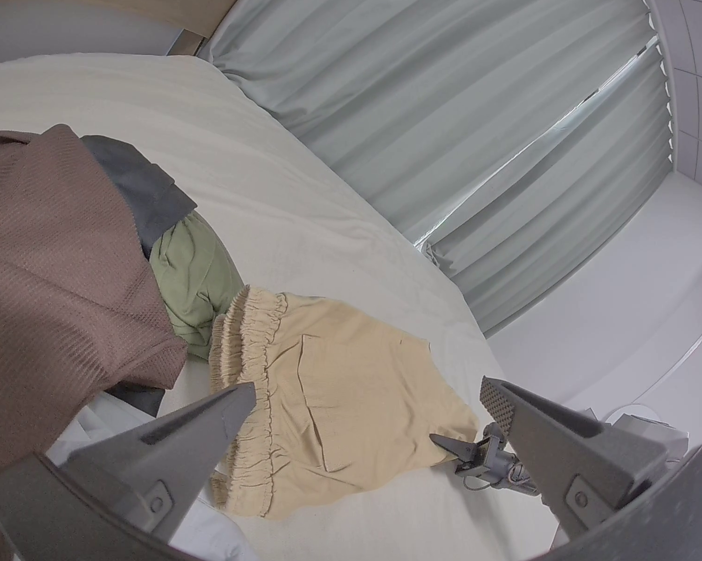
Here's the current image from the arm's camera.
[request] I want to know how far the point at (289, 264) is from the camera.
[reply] 36.1 cm
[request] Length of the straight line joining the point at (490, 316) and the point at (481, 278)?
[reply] 46.0 cm
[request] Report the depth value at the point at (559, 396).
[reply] 156.1 cm
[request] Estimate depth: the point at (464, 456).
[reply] 29.9 cm
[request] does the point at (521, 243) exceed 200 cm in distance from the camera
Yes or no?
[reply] no
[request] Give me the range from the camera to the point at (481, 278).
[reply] 161.9 cm
